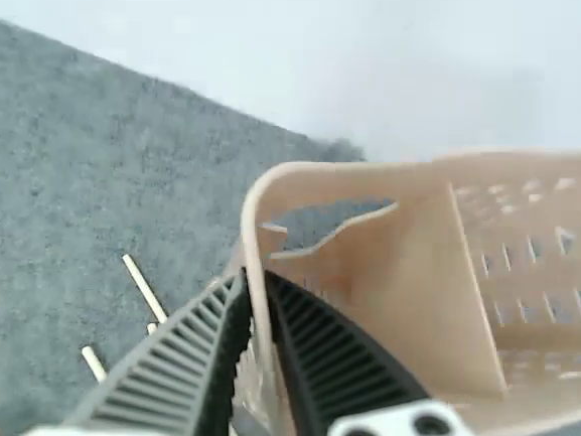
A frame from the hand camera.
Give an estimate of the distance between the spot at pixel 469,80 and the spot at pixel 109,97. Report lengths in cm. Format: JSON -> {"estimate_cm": 27.9}
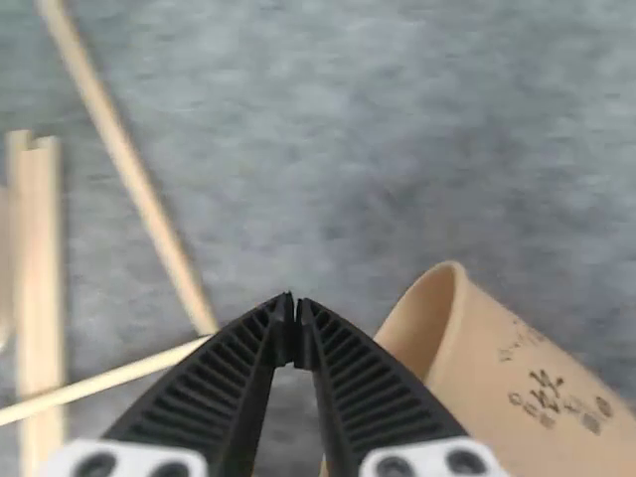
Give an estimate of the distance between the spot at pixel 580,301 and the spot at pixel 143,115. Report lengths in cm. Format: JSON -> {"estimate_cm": 17.5}
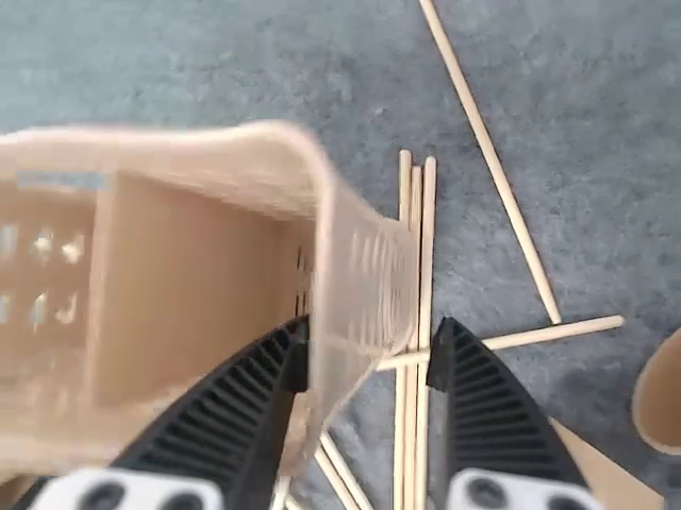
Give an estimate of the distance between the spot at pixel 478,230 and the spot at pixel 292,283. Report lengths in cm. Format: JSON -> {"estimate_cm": 10.5}
